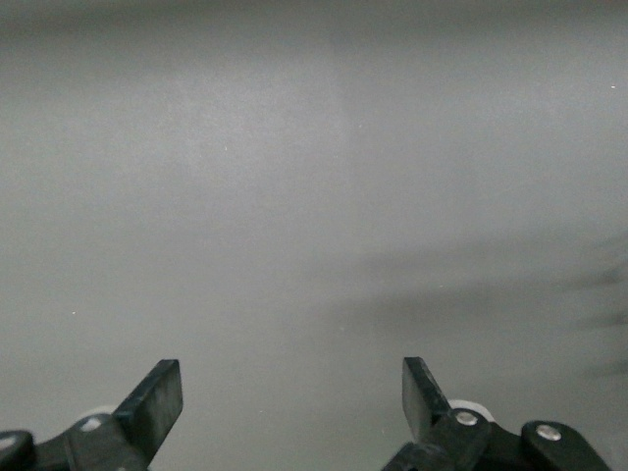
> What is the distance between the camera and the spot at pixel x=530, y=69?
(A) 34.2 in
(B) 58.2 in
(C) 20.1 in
C
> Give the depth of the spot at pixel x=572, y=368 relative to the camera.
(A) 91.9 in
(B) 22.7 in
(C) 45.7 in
B
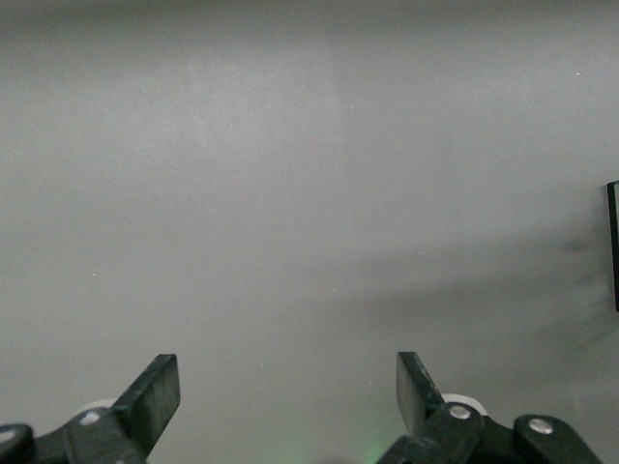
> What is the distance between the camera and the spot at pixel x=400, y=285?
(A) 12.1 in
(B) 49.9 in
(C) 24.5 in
C
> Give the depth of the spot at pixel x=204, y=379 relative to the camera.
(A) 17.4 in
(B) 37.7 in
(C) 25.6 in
C
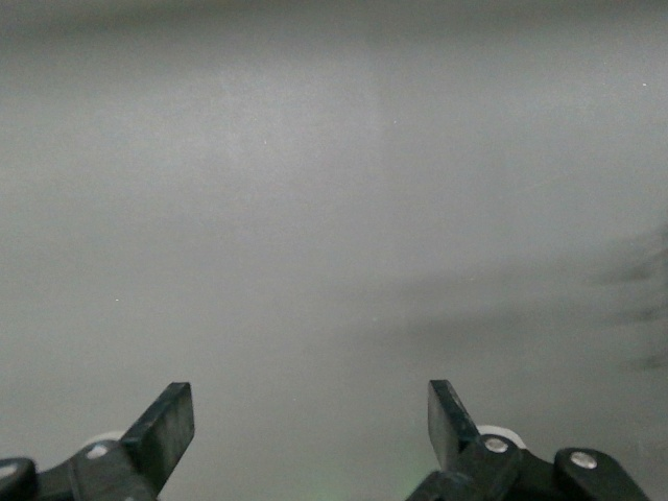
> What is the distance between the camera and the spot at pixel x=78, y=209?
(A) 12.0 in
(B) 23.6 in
B
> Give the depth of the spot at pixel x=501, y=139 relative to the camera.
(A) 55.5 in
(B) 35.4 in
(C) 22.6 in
C
